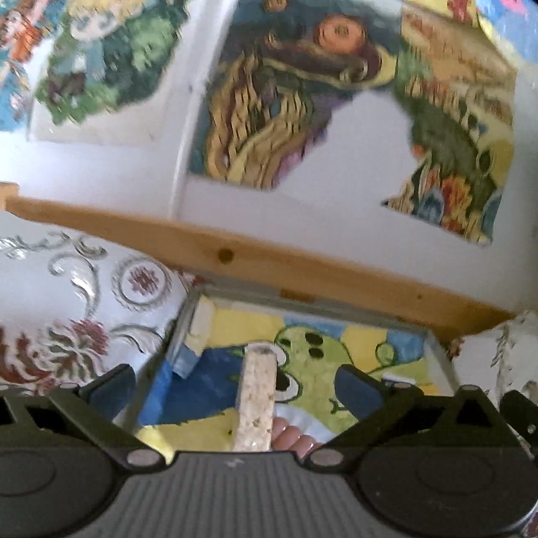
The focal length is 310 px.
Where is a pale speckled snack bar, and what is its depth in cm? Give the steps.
Position in the image: (254, 398)
Edge pixels: (237, 394), (275, 400)
Span in pixels = sqrt((275 - 237)^2 + (400 - 394)^2) = 38 px
Actual span ≈ 3.3 cm
Depth = focal length * actual span / span in pixels = 310 * 3.3 / 38 = 26.9 cm
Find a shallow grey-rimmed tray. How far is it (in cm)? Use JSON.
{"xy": [191, 392], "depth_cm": 29.7}
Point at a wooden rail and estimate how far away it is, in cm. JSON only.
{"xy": [233, 255], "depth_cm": 40.3}
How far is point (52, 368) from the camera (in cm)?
23.4
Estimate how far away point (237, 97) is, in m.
0.382
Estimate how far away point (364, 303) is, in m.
0.410
